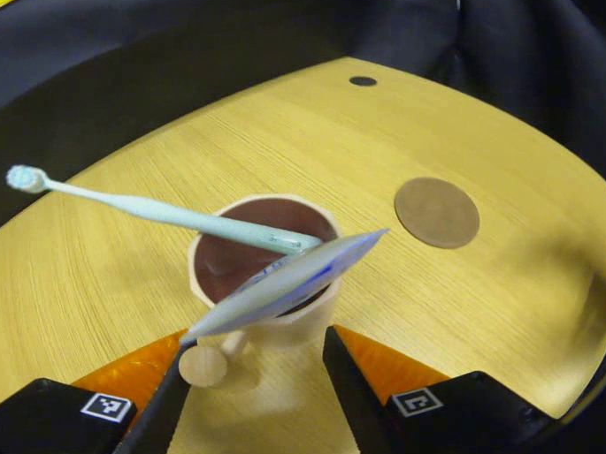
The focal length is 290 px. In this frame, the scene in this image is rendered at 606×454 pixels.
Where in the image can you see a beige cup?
(264, 200)

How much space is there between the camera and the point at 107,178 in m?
0.323

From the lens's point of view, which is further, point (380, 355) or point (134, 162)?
point (134, 162)

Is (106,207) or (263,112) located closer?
(106,207)

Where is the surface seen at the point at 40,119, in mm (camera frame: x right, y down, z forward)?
(-310, -147, 198)

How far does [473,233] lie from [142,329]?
13.40 inches

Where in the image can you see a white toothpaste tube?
(281,288)

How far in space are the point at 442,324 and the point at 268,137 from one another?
34.2cm

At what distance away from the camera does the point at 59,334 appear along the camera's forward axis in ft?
0.589

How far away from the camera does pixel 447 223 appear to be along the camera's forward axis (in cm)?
27.3

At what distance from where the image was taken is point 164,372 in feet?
0.303

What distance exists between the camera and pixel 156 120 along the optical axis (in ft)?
1.157

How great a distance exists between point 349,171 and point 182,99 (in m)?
0.276

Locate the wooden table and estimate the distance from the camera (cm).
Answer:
[95, 275], 23.1 cm

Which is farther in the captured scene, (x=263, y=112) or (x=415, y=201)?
(x=263, y=112)

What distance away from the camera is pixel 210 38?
0.948ft

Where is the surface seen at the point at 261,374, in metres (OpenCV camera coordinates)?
(-0.027, 0.129, 0.184)

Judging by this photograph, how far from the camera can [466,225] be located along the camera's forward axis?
0.270 meters

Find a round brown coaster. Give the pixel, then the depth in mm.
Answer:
(436, 211), 285 mm

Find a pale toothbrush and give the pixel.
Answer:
(157, 213)

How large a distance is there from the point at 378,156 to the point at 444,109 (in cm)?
25.6

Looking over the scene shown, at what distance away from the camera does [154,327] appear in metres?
0.201
